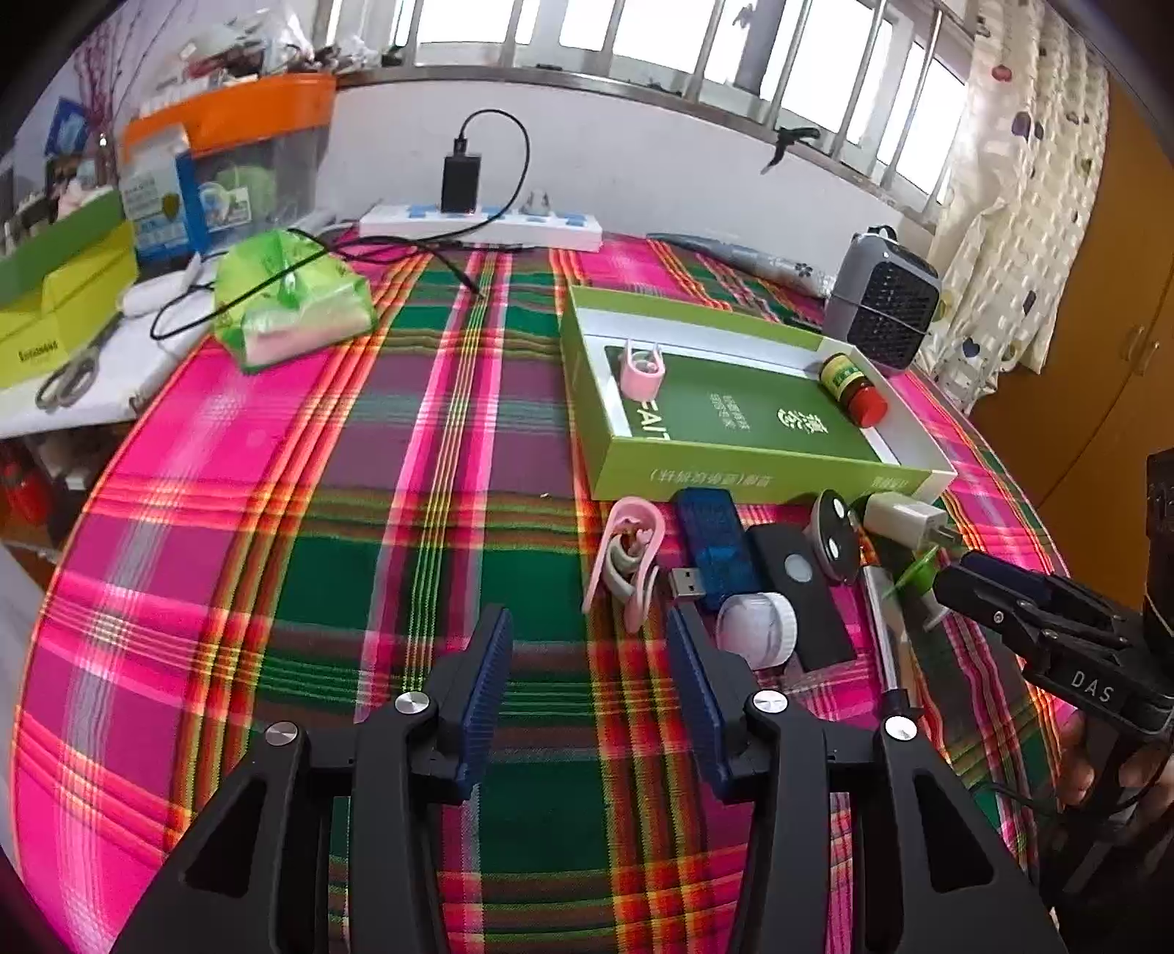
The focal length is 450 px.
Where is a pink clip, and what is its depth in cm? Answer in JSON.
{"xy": [643, 368], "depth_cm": 24.7}
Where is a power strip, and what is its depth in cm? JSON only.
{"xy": [538, 231], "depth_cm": 39.7}
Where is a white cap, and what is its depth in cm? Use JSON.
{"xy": [760, 628], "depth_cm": 13.5}
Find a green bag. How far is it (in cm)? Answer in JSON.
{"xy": [294, 309], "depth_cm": 19.5}
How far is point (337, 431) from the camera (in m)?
0.19
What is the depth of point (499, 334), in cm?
26.4
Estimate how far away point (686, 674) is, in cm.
9.5
